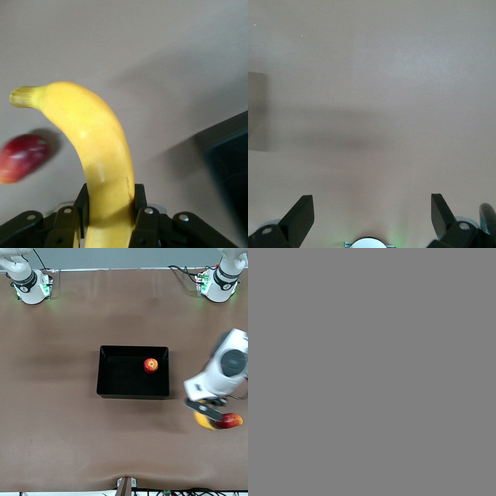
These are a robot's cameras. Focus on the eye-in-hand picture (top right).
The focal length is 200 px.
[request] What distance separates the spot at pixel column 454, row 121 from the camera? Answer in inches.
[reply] The spot at pixel column 454, row 121 sits about 24.3in away.
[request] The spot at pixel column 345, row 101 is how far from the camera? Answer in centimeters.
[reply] Its depth is about 63.6cm.
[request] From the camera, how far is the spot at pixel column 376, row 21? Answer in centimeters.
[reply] It's about 58.1cm away.
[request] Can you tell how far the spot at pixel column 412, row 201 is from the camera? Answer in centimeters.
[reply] I'd say 68.5cm.
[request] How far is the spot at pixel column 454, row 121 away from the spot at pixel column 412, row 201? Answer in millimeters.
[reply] Just about 311mm.
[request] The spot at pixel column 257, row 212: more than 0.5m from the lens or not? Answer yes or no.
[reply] Yes
